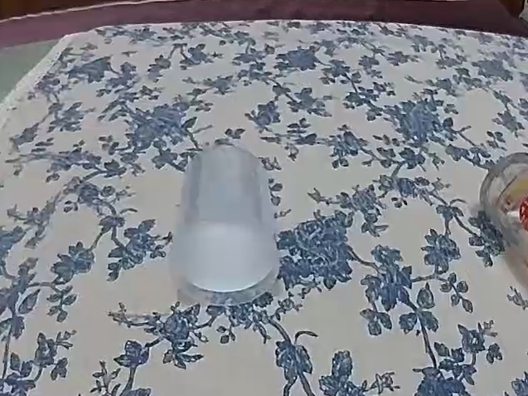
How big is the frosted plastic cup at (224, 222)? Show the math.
Physical size ≈ 9.6 cm
Opposite edges: (224, 144), (224, 304)
Apparent size = 304 - 144 = 160 px
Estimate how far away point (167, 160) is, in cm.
37.9
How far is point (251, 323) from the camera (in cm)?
27.3
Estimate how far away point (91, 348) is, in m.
0.25
